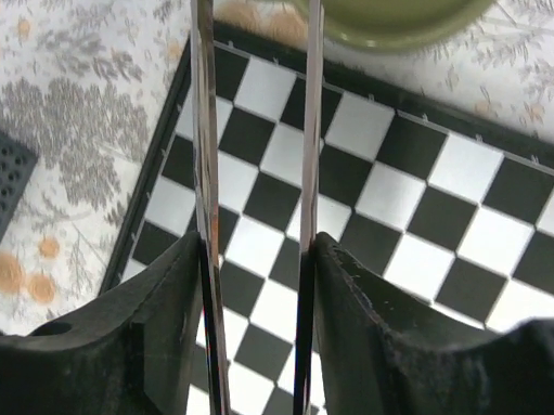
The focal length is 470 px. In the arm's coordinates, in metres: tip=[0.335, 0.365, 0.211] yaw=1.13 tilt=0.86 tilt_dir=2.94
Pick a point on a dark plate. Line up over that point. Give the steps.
Dark plate: at (5, 173)
Where the gripper would land: (330, 199)
Gap right in the image: about -0.283 m
Gap up in the image: about 0.017 m
Image right, in the arm's axes = (cos(yaw), sin(yaw)) = (cos(1.13), sin(1.13)) = (0.427, 0.904)
Image up, in the arm's axes = (-sin(yaw), cos(yaw)) = (-0.904, 0.427)
Move = gap right * image right + gap up * image up = -0.283 * (0.427, 0.904) + 0.017 * (-0.904, 0.427) = (-0.136, -0.249) m
Goal = tip + move = (0.335, 0.365) + (-0.136, -0.249) = (0.199, 0.116) m
Distance to move = sqrt((-0.136)^2 + (-0.249)^2) = 0.284 m
Lined up already (within 0.02 m)? 0.284 >= 0.02, so no
